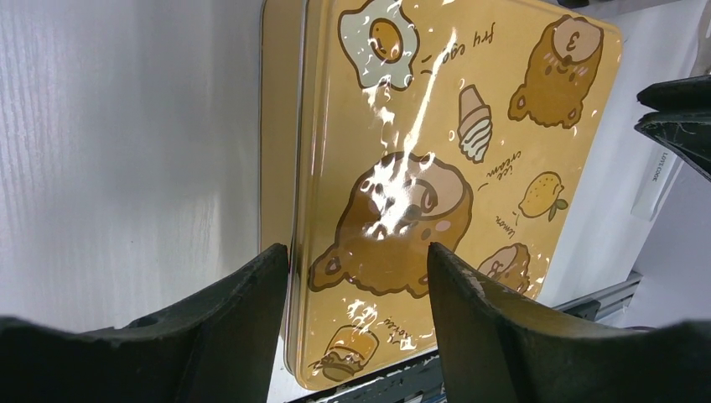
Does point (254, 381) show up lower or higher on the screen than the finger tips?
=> Lower.
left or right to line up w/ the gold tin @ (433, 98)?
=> Right.
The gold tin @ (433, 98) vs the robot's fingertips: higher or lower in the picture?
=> Higher.
